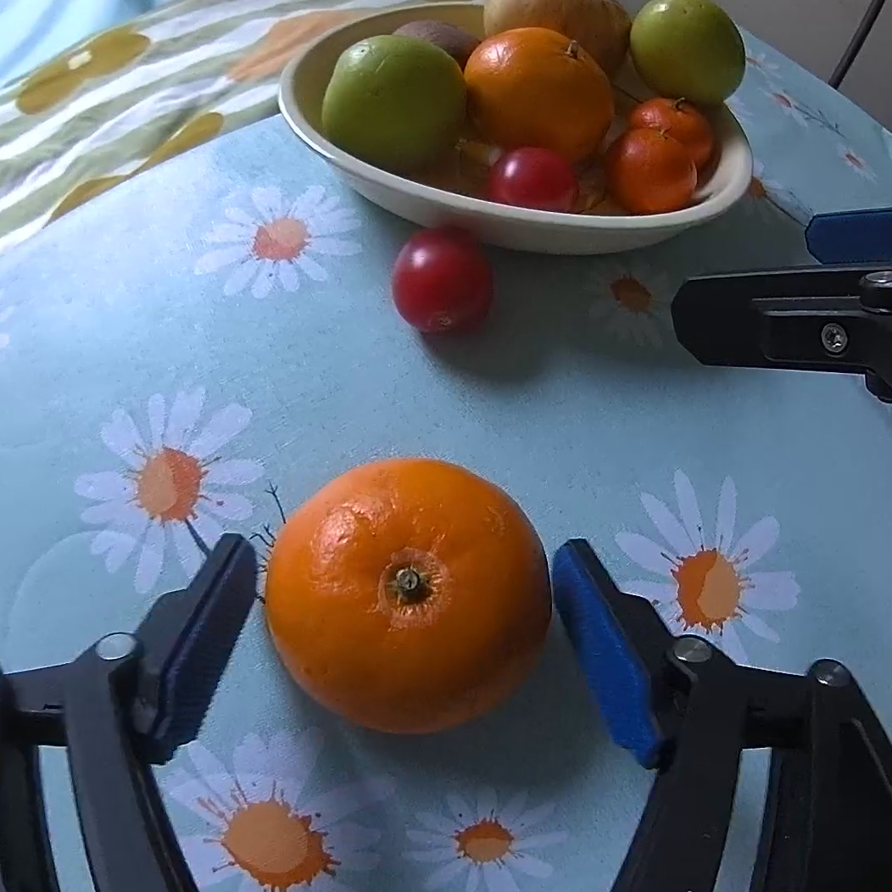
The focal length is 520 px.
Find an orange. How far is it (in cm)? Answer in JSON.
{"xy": [407, 594], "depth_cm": 8.3}
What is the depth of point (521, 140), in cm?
16.7
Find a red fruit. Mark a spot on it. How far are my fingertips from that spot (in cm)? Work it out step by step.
Where the fingertips would meet: at (405, 544), depth ≈ 13.1 cm
Red fruit: at (443, 281), depth ≈ 14.3 cm
Forward = object depth − fingertip depth = 14.3 − 13.1 = 1.2 cm
Right of the fingertips ≈ 1.0 cm
Down from the fingertips ≈ -7.0 cm
Straight-line distance = √(forward² + right² + down²) = √(1.2² + 1.0² + (-7.0)²) = 7.2 cm
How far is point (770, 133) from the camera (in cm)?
23.9
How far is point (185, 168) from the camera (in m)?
0.207
